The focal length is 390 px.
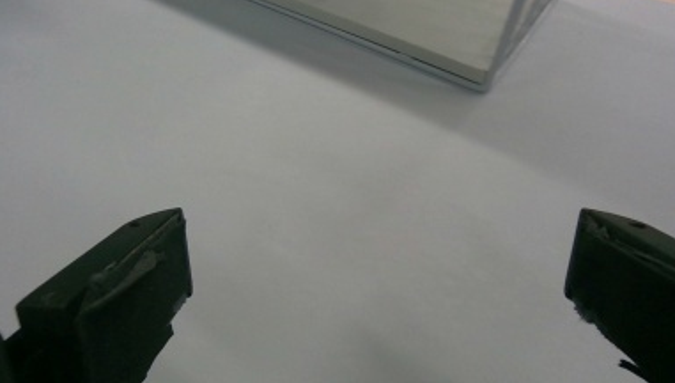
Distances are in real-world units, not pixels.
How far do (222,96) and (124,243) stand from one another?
19.5cm

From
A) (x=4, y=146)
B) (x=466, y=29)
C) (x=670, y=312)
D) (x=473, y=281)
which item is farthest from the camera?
(x=466, y=29)

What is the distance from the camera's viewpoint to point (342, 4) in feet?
0.937

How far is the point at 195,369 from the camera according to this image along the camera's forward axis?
0.150 meters

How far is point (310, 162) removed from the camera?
8.44 inches

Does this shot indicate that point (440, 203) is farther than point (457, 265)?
Yes

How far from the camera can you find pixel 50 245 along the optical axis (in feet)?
0.602

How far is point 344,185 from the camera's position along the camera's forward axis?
20.4 centimetres

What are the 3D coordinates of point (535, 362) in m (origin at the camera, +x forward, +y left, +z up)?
(0.150, -0.079, -0.068)

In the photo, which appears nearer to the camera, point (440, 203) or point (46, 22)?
point (440, 203)

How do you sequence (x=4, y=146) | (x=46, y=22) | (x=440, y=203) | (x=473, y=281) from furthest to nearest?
(x=46, y=22), (x=4, y=146), (x=440, y=203), (x=473, y=281)

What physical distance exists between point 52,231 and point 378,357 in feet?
0.546

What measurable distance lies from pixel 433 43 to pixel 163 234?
231 mm

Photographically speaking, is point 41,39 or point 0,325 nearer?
point 0,325

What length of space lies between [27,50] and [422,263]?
312mm

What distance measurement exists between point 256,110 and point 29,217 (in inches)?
5.12

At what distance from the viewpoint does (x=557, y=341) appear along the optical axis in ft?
0.507

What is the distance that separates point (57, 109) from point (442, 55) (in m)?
0.245

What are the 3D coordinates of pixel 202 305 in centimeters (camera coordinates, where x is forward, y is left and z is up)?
(16.6, 5.8, -4.9)

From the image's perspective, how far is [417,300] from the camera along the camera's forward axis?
0.166 metres

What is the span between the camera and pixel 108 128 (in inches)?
9.11

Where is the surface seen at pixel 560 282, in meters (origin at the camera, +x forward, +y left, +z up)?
(0.169, -0.100, -0.041)

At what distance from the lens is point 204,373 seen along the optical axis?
0.490 ft
